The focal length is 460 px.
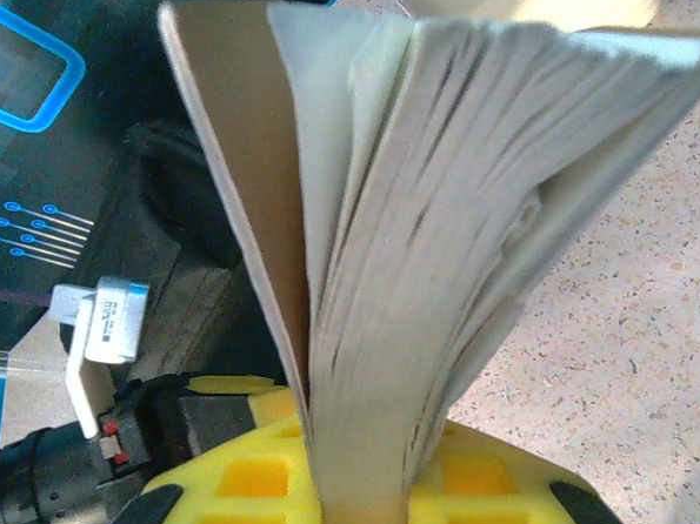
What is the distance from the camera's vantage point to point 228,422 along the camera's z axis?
0.773ft

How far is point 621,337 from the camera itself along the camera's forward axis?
9.59 inches

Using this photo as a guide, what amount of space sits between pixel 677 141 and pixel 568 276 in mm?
94

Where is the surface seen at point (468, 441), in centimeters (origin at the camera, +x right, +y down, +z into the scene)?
(1.9, 2.9, 7.4)

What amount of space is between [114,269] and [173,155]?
0.410 ft

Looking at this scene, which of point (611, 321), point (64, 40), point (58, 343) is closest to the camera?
point (611, 321)

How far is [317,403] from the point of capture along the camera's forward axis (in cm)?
6.3

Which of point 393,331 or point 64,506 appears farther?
point 64,506

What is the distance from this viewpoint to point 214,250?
0.38 m

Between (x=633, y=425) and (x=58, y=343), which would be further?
(x=58, y=343)

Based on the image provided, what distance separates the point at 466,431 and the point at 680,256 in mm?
222

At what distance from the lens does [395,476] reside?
2.64 inches

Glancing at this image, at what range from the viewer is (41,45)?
1.573 feet

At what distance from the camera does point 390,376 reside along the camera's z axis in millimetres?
61

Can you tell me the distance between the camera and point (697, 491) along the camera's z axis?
20.8 centimetres

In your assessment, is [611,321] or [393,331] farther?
[611,321]

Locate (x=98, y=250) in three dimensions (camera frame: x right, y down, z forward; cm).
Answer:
(-26.5, -1.2, 48.7)

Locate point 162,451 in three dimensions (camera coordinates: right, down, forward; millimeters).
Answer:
(-91, 92, 222)

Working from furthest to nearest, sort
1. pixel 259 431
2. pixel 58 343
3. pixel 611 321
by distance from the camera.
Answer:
pixel 58 343 > pixel 611 321 > pixel 259 431

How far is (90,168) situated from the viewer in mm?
611

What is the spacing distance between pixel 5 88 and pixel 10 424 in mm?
568

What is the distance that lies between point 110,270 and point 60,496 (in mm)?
278

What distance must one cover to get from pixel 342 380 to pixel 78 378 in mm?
204
